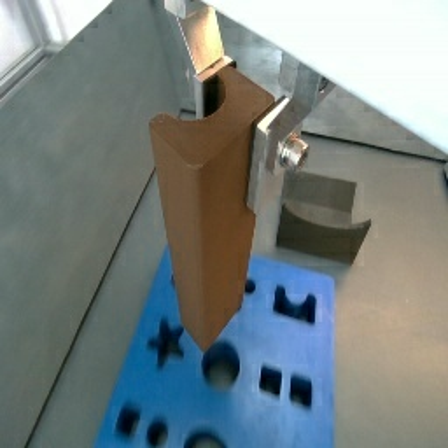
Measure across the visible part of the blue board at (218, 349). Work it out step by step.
True size: about 23.2 cm
Edges: (130, 349), (333, 349)
Size in pixels = 333 - 130 = 203 px
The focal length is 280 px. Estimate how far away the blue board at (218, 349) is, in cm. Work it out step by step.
Distance = focal length * true size / size in pixels = 280 * 23.2 / 203 = 32.0 cm
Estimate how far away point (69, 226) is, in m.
0.379
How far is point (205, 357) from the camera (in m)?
0.324
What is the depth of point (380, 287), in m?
0.401
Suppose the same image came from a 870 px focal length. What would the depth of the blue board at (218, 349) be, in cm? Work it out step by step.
Distance = focal length * true size / size in pixels = 870 * 23.2 / 203 = 99.4 cm
